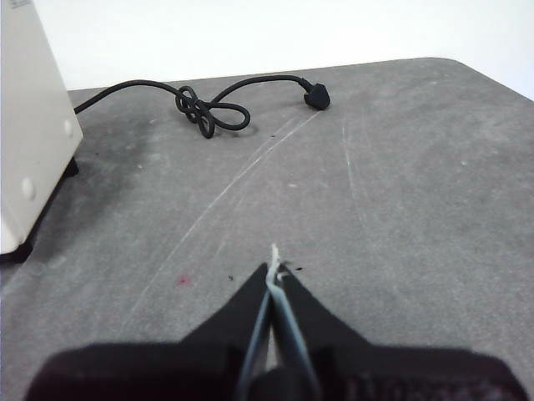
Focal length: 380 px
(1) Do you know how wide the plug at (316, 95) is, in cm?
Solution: approx. 3 centimetres
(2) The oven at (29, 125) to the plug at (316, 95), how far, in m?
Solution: approx. 0.35 metres
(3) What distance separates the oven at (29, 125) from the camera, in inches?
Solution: approx. 12 inches
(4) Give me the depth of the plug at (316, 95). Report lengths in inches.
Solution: approx. 21 inches
